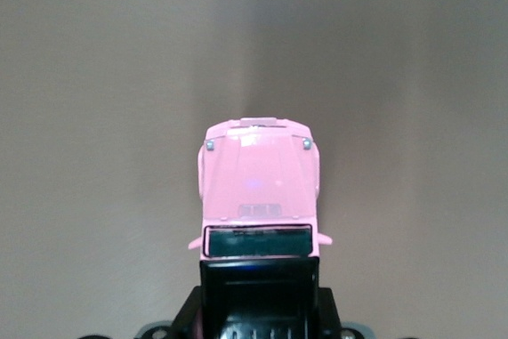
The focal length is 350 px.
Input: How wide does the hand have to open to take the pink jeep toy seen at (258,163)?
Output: My estimate is 4.9 cm.
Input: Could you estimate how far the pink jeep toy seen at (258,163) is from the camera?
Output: About 13.9 cm.
